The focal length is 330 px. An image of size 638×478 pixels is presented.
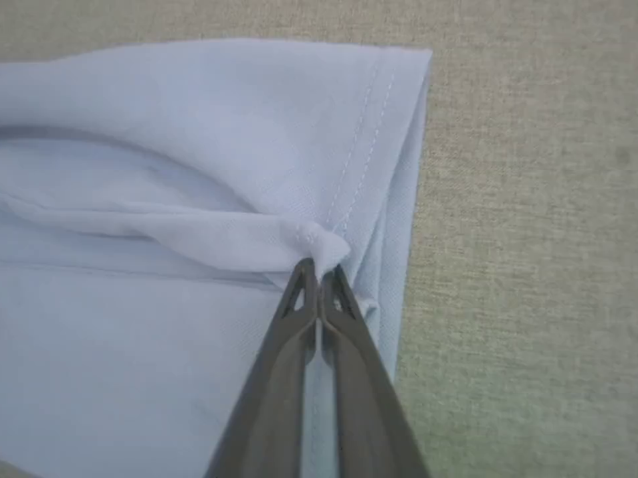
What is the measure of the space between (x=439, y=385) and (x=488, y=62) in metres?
0.12

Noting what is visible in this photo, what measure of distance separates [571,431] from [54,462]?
18.1 cm

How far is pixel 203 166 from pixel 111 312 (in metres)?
0.07

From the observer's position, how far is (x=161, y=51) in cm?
13.2

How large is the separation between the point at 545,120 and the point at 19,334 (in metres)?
0.22

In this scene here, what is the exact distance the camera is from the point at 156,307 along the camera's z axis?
12.1 cm

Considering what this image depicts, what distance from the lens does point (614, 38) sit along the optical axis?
121 millimetres

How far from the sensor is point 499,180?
0.11m

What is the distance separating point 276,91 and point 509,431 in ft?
0.46

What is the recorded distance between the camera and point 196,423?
0.11 metres

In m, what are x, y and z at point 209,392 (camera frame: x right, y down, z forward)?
(-0.039, 0.055, 0.115)

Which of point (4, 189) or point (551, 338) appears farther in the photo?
point (4, 189)

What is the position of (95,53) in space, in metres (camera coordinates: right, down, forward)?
(-0.098, -0.081, 0.135)

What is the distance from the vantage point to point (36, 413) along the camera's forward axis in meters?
0.12

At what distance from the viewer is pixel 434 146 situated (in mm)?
119

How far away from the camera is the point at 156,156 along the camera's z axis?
0.13 metres

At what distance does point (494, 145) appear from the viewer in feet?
0.38

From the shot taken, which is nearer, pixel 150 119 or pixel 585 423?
pixel 585 423

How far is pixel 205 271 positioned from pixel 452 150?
100mm

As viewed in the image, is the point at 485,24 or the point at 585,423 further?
the point at 485,24

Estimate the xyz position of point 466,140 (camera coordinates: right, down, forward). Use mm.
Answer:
(52, -35, 118)
